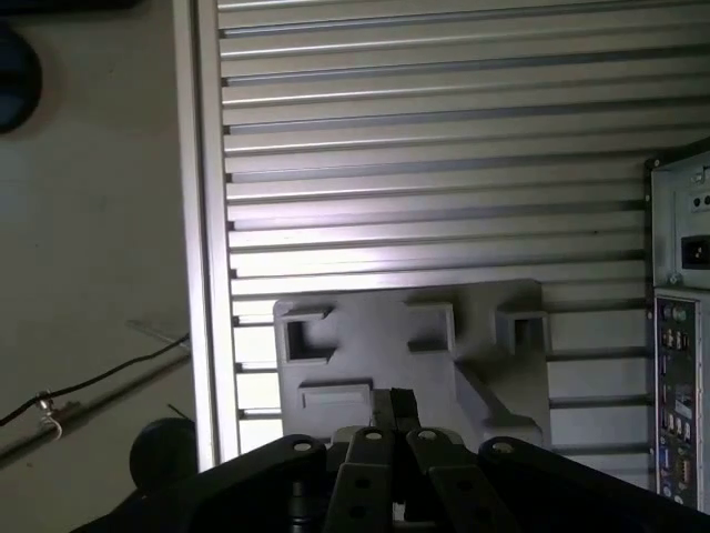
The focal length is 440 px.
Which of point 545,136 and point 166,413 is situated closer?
point 545,136

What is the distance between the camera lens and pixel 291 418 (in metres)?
0.358

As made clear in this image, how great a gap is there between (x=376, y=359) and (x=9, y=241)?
51.67 inches

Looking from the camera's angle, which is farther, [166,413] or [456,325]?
[166,413]

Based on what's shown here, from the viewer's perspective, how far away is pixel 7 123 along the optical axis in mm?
1164

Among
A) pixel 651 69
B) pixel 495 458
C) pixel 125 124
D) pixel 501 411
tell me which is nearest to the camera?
pixel 495 458

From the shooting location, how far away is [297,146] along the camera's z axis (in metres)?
0.360

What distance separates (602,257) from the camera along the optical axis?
349 millimetres

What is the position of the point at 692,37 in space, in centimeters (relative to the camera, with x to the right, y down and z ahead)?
(26.1, -18.1, 33.7)

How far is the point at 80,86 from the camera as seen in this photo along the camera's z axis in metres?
1.172

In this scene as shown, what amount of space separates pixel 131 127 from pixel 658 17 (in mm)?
1195

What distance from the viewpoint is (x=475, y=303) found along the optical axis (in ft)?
1.152

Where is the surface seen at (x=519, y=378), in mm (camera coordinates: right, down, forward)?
(132, 86, 352)

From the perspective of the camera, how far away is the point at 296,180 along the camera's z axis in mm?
360

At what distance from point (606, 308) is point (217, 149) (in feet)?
1.125

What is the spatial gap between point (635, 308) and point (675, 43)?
8.20 inches

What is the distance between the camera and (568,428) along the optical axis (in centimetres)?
35.6

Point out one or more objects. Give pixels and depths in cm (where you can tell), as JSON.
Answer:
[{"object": "slatted aluminium table", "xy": [422, 146], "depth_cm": 35.3}, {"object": "grey holder plate", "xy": [488, 366], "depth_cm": 35.2}, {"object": "cable", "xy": [100, 378]}, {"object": "rail", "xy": [203, 221], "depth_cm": 36.9}]
